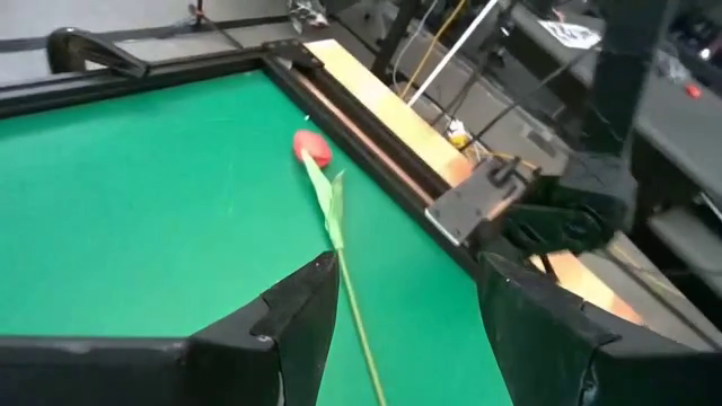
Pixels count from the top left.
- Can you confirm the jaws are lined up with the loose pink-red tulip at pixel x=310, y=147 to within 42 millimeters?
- no
